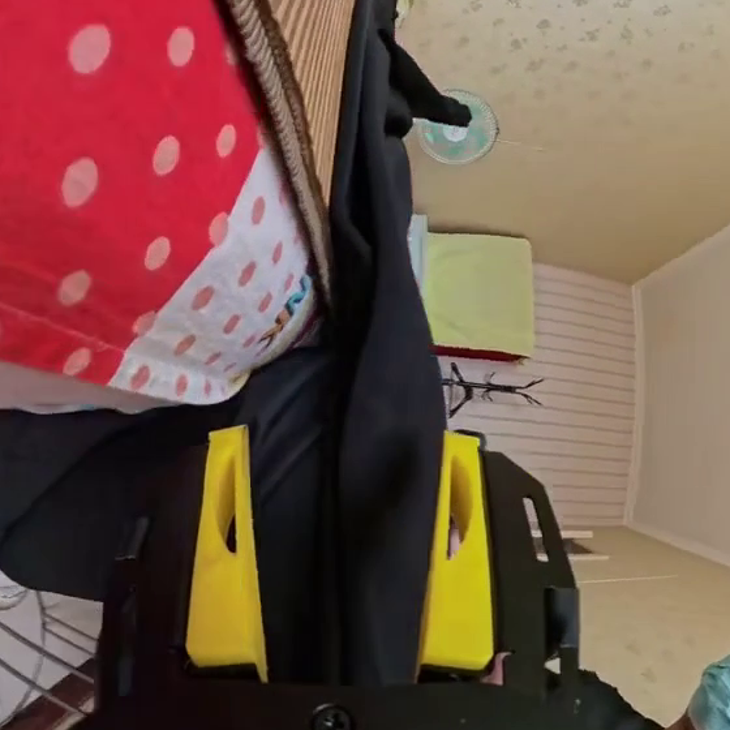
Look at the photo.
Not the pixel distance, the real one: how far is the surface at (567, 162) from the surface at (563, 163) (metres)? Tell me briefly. I get 0.03 metres.
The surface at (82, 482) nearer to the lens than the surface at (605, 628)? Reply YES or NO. YES
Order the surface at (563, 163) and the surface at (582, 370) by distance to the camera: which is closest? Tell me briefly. Should be the surface at (563, 163).
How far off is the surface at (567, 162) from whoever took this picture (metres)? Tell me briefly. Approximately 1.82 metres.
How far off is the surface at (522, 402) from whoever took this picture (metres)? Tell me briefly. Maybe 2.80 metres.
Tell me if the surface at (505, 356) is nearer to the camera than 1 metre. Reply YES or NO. NO
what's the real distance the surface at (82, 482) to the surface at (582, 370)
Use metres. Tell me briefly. About 3.35 metres, straight-line.
